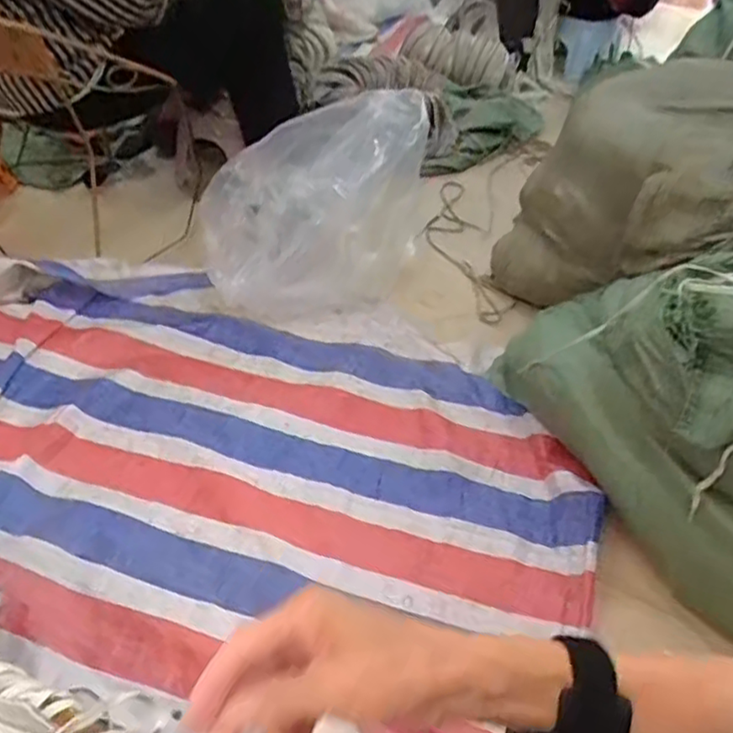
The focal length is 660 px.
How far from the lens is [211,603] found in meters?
0.840

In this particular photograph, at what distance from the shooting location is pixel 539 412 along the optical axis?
3.433ft

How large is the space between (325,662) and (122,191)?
4.924ft

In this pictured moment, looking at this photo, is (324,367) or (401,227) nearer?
(324,367)

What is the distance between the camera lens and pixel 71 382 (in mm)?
1097

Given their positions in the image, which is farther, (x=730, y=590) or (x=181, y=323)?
(x=181, y=323)

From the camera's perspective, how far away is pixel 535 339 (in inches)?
42.43

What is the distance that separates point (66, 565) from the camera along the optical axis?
0.869 metres

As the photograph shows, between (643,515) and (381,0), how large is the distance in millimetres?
2223

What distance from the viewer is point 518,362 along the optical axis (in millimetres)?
1087

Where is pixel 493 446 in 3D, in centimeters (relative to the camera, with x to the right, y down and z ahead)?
(20.5, 12.9, 106.7)

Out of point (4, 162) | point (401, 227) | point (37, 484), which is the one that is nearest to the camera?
point (37, 484)

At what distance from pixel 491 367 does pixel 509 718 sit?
89.9 centimetres

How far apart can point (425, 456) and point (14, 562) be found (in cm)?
59.1

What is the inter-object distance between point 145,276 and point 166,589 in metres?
0.646

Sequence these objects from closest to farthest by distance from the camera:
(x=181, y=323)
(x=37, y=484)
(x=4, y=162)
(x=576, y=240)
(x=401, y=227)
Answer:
(x=37, y=484) < (x=576, y=240) < (x=181, y=323) < (x=401, y=227) < (x=4, y=162)

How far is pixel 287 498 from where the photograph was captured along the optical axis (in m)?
0.981

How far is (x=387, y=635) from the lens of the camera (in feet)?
1.013

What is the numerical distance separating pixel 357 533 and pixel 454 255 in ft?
2.353

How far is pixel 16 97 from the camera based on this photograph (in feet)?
3.805

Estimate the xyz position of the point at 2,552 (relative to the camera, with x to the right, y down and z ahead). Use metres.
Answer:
(-0.470, 0.241, 0.857)

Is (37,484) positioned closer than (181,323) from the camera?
Yes

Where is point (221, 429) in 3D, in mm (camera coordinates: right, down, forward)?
(-233, 101, 1065)
